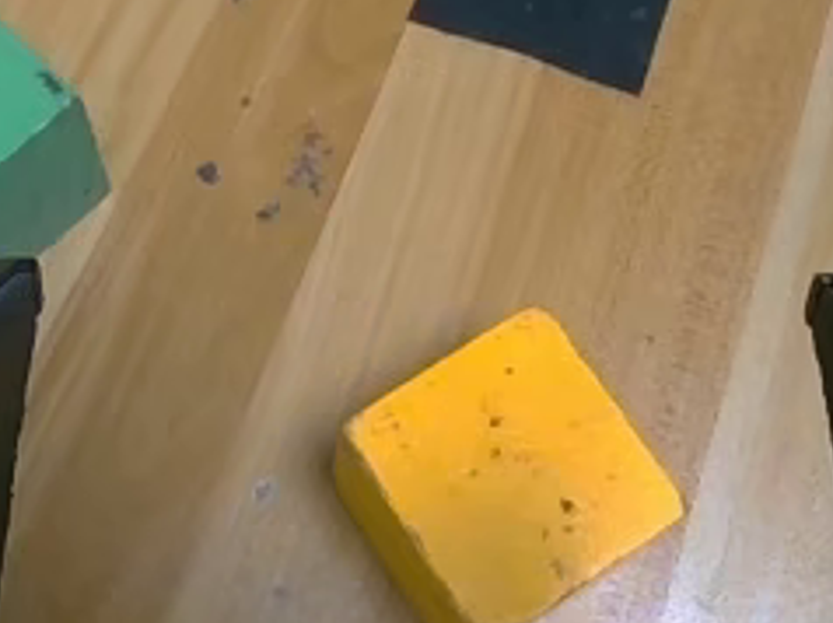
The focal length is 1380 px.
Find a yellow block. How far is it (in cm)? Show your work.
Location: (495, 481)
Opposite edges: (427, 372), (573, 591)
Apparent span = sqrt((573 - 427)^2 + (591 - 372)^2) = 263 px
Physical span: about 3.9 cm
Distance = focal length * physical span / apparent span = 1380 * 3.9 / 263 = 20.5 cm
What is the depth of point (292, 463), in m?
0.25
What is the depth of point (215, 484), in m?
0.25
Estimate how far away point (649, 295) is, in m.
0.26
